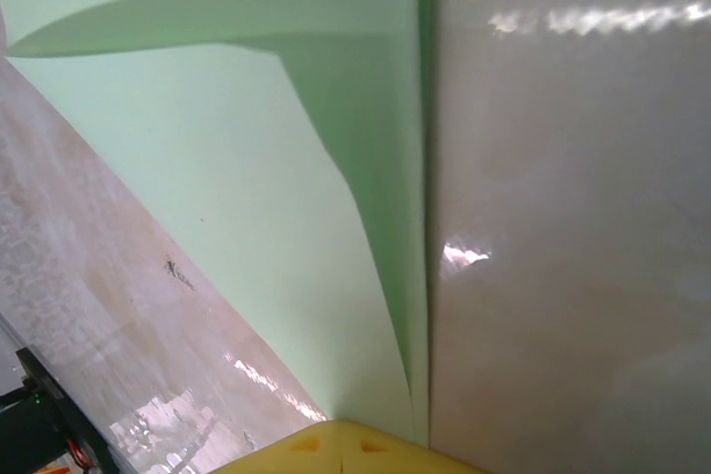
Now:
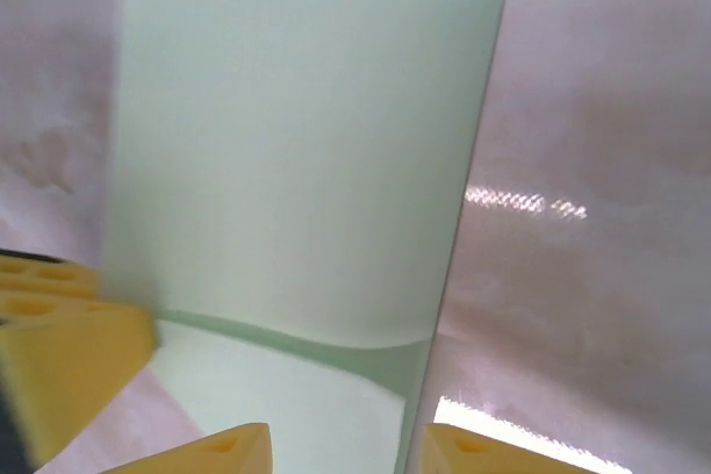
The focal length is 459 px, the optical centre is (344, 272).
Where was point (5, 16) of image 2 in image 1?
out of view
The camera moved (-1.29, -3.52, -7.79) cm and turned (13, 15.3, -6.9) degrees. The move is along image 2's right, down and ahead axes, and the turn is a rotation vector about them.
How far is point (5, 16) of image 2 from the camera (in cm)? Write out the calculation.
In image 1: out of view, so can't triangulate
Depth ~ 19.6 cm
